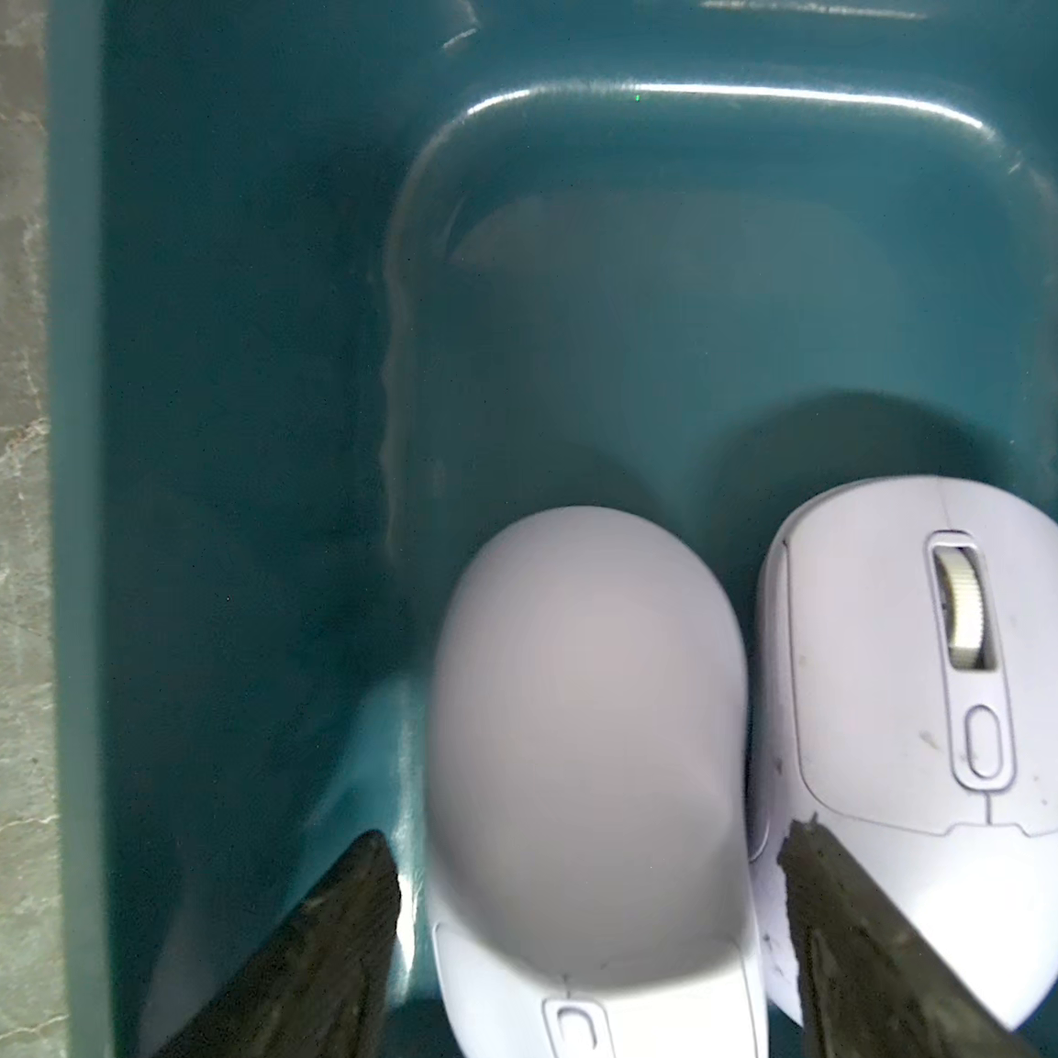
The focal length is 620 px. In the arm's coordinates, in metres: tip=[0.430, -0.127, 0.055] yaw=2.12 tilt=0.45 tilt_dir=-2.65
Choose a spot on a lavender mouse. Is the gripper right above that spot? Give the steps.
Lavender mouse: pixel (586, 724)
Going straight down, the gripper lands at: (592, 875)
Gap right in the picture: about 0.000 m
Gap up in the picture: about 0.021 m
Picture right, in the arm's axes = (cos(yaw), sin(yaw)) = (cos(2.12), sin(2.12)) = (-0.522, 0.853)
Picture up, in the arm's axes = (-sin(yaw), cos(yaw)) = (-0.853, -0.522)
Move = gap right * picture right + gap up * picture up = 0.000 * (-0.522, 0.853) + 0.021 * (-0.853, -0.522) = (-0.018, -0.011) m
New position = tip + move = (0.430, -0.127) + (-0.018, -0.011) = (0.412, -0.138) m
Length of the move = sqrt((-0.018)^2 + (-0.011)^2) = 0.021 m
Lined up (within 0.02 m)? 0.021 >= 0.02, so no
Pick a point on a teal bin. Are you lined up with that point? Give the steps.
Teal bin: pixel (248, 383)
Going straight down, the gripper lands at: (592, 875)
Gap right in the picture: about -0.049 m
Gap up in the picture: about 0.070 m
Picture right, in the arm's axes = (cos(yaw), sin(yaw)) = (cos(2.12), sin(2.12)) = (-0.522, 0.853)
Picture up, in the arm's axes = (-sin(yaw), cos(yaw)) = (-0.853, -0.522)
Move = gap right * picture right + gap up * picture up = -0.049 * (-0.522, 0.853) + 0.070 * (-0.853, -0.522) = (-0.034, -0.078) m
New position = tip + move = (0.430, -0.127) + (-0.034, -0.078) = (0.396, -0.205) m
Length of the move = sqrt((-0.034)^2 + (-0.078)^2) = 0.085 m
Lined up (within 0.02 m)? 0.085 >= 0.02, so no
